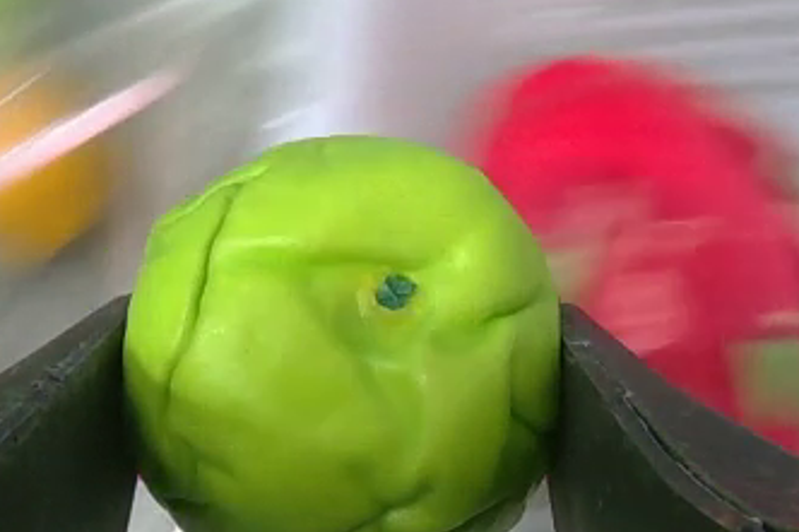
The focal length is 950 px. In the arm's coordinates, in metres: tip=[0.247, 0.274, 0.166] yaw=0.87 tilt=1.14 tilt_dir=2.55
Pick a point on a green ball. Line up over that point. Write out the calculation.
Green ball: at (345, 333)
Spot straight below the gripper: (343, 326)
Gap right in the image ≈ 0.010 m
Gap up in the image ≈ -0.006 m
Image right, in the arm's axes = (cos(yaw), sin(yaw)) = (cos(0.87), sin(0.87)) = (0.645, 0.764)
Image up, in the arm's axes = (-sin(yaw), cos(yaw)) = (-0.764, 0.645)
Move = gap right × image right + gap up × image up = 0.010 × (0.645, 0.764) + (-0.006) × (-0.764, 0.645) = (0.011, 0.004) m
New position = tip + move = (0.247, 0.274) + (0.011, 0.004) = (0.258, 0.278) m
Distance to move = √(0.011² + 0.004²) = 0.012 m
Lined up to begin with (within 0.02 m)? 0.012 < 0.02, so yes
